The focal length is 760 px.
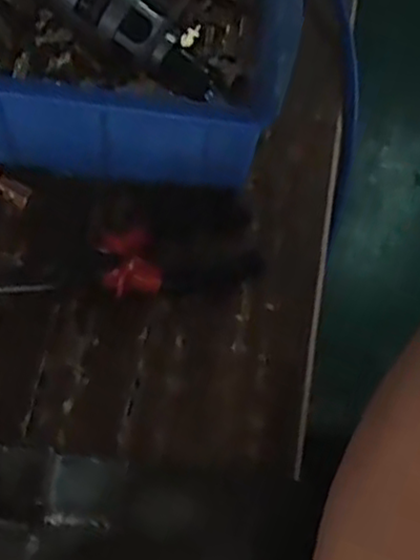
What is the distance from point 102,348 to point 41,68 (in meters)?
0.170

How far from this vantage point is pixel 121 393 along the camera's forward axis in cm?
40.0

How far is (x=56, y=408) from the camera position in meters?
0.394

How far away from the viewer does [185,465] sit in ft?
1.247

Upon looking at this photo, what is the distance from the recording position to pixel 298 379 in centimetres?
42.0

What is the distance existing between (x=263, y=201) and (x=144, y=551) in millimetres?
217

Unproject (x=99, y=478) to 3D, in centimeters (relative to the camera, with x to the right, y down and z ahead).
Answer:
(-5.5, 9.8, 36.2)

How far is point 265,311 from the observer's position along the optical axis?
43.3 centimetres

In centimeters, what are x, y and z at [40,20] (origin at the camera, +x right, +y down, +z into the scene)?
(-10.4, -15.6, 46.9)

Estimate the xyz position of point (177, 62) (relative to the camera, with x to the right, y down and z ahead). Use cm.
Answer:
(-1.9, -12.2, 44.5)

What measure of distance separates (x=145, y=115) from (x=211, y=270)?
0.331 feet

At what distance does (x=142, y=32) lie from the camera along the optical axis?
43.1 cm

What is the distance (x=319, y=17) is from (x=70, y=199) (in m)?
0.203

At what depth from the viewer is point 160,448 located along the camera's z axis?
1.268ft

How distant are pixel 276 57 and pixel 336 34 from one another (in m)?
0.114

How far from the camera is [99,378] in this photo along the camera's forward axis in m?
0.403

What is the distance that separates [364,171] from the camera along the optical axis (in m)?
1.345

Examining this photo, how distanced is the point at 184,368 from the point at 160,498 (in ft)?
0.252
